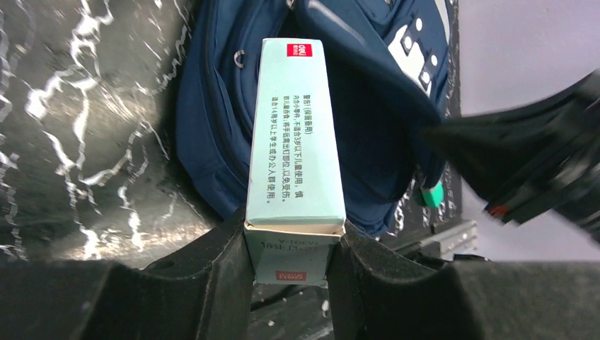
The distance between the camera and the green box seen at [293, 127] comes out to 12.6 centimeters.
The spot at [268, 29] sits 25.6 centimeters from the camera.
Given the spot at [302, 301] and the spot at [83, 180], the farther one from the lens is the spot at [302, 301].
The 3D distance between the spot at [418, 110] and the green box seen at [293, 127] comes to 17.7 centimeters.
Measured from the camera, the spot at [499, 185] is 22.4 centimeters away.
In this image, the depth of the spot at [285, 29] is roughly 26.6 centimeters.
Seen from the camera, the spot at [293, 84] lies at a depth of 13.9 centimeters.
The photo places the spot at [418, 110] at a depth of 26.2 centimeters.
